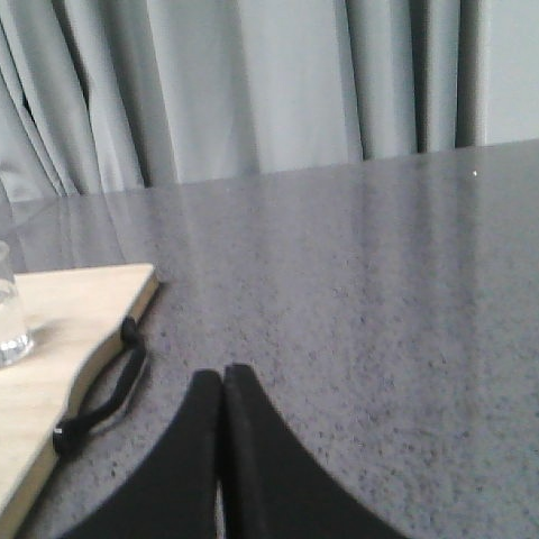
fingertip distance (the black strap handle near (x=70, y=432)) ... 16.4 centimeters.
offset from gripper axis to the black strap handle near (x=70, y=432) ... 7.2 centimeters left, 9.5 centimeters down.
